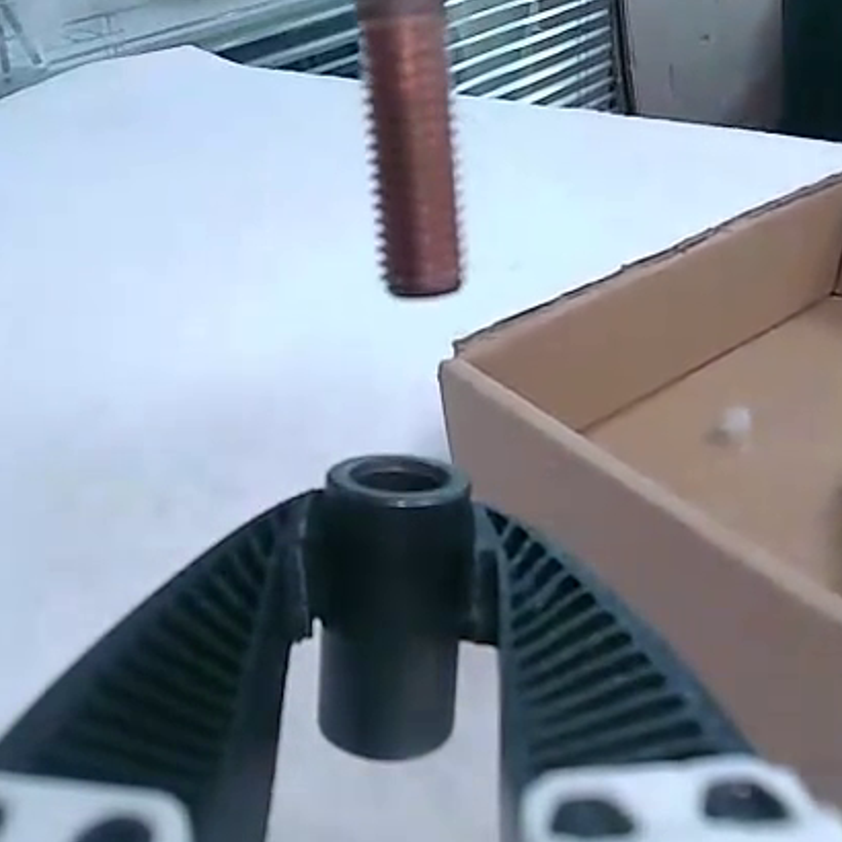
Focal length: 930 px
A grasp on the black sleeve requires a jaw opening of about 0.021 m.
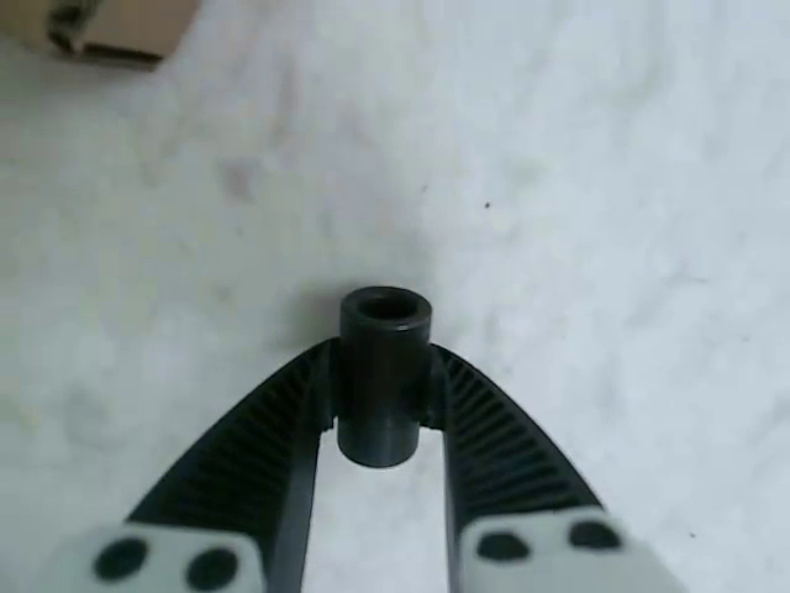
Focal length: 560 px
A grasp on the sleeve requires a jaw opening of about 0.020 m.
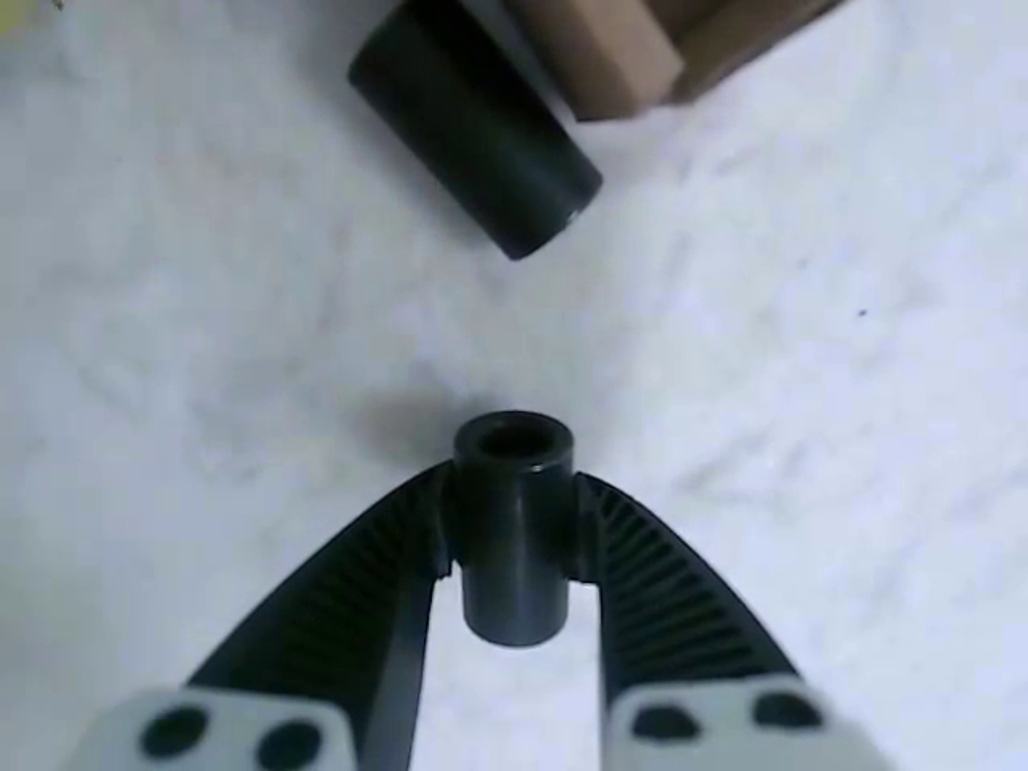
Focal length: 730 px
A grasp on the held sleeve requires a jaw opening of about 0.019 m.
